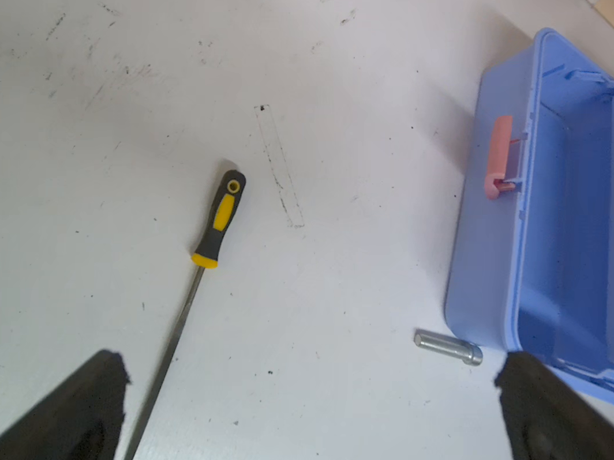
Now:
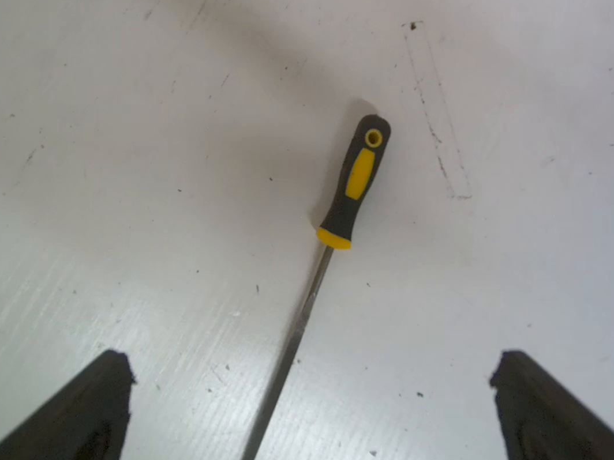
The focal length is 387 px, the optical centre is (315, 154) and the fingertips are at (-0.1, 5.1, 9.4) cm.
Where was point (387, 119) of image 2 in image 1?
[244, 173]
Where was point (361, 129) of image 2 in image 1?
[225, 180]
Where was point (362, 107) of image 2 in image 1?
[226, 164]
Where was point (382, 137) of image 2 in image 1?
[240, 185]
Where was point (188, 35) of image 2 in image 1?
[87, 110]
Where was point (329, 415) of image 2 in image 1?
[201, 398]
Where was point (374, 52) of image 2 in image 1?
[234, 126]
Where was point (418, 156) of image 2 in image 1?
[266, 198]
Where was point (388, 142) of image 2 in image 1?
[244, 189]
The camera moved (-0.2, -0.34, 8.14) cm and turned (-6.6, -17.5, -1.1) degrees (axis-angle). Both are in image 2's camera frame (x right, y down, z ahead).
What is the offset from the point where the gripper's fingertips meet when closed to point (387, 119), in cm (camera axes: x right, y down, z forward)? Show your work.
In image 1: (244, 173)
Lens distortion: small
Corrected for the turn = (244, 173) rotated by (6.6, 17.5, 1.1) degrees = (363, 128)
Shift in x = 363 - 387 = -24 px
Pixels from centre = 363 - 315 = 48 px
Depth = (focal length × move right - pixels from centre × move ahead) / shift = (387 × (-0.2) - 48 × 8.14) / (-24) = (-77.4 - 390.72) / (-24) = -468.12 / (-24) = 19.5 cm
Right of the camera ≈ 3.7 cm
Down from the camera ≈ -1.6 cm
Offset = (right, down, depth) - fingertips = (3.7, -1.6, 19.5) - (-0.1, 5.1, 9.4) = (3.8, -6.7, 10.1) cm
Between the fingers? no
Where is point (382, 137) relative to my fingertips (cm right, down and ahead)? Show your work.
In image 1: (240, 185)
Lens distortion: small
Corrected for the turn = (240, 185) rotated by (6.6, 17.5, 1.1) degrees = (359, 140)
Shift in x = 359 - 382 = -23 px
Pixels from centre = 359 - 315 = 44 px
Depth = (focal length × move right - pixels from centre × move ahead) / shift = (387 × (-0.2) - 44 × 8.14) / (-23) = (-77.4 - 358.16) / (-23) = -435.56 / (-23) = 18.9 cm
Right of the camera = (x - centre x) × depth / focal length = (382 - 315) × 18.9 / 387 = 3.3 cm
Down from the camera = (y - centre y) × depth / focal length = (137 - 154) × 18.9 / 387 = -0.8 cm
Offset = (right, down, depth) - fingertips = (3.3, -0.8, 18.9) - (-0.1, 5.1, 9.4) = (3.4, -5.9, 9.5) cm
Between the fingers? no
